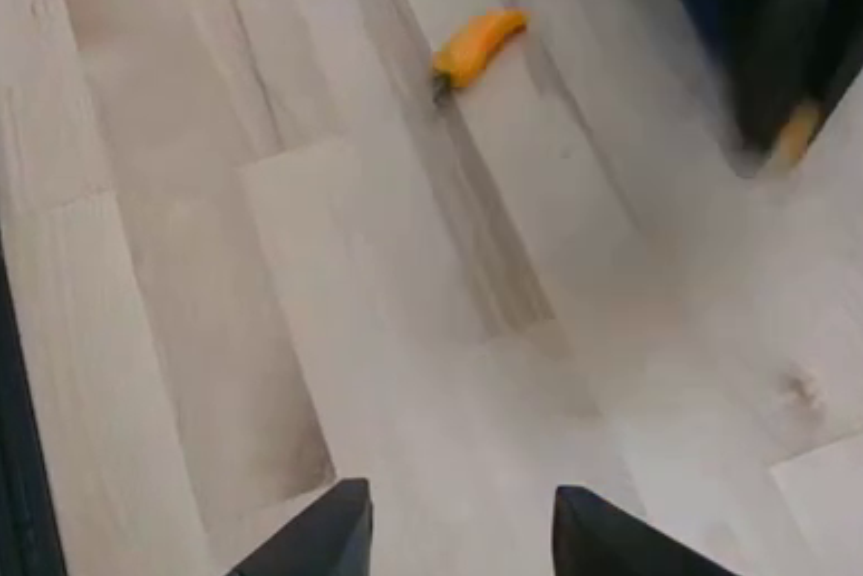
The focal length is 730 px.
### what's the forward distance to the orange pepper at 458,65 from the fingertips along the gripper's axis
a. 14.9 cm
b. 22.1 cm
b

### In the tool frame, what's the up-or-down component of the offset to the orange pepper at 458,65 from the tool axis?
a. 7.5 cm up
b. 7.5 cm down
a

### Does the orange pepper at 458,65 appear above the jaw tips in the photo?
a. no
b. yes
b

